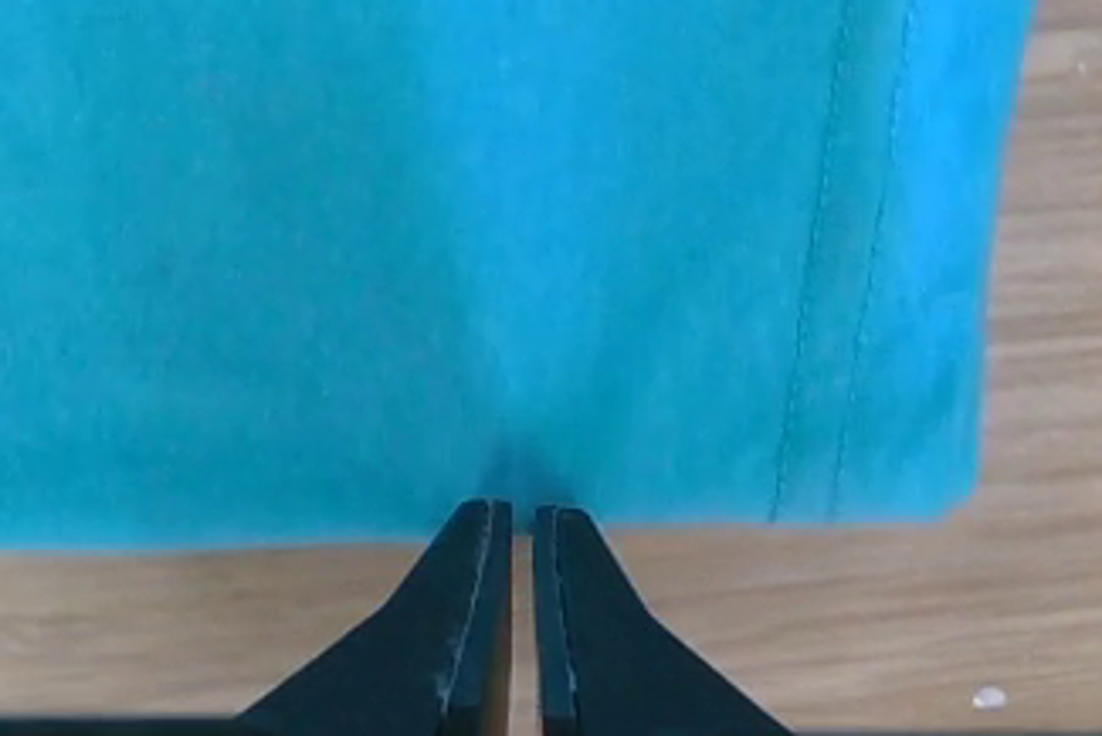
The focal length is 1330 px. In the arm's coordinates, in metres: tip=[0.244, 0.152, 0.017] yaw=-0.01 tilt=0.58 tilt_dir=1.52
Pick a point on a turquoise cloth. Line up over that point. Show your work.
Turquoise cloth: at (103, 55)
Spot straight below the gripper: (515, 517)
Gap right in the image ≈ -0.043 m
Gap up in the image ≈ 0.054 m
Image right, in the arm's axes = (cos(yaw), sin(yaw)) = (cos(-0.01), sin(-0.01)) = (1.000, -0.010)
Image up, in the arm's axes = (-sin(yaw), cos(yaw)) = (0.010, 1.000)
Move = gap right × image right + gap up × image up = -0.043 × (1.000, -0.010) + 0.054 × (0.010, 1.000) = (-0.042, 0.054) m
Goal = tip + move = (0.244, 0.152) + (-0.042, 0.054) = (0.202, 0.206) m
Length of the move = √((-0.042)² + 0.054²) = 0.068 m
Lined up before moving (within 0.02 m)? 0.068 ≥ 0.02, so no
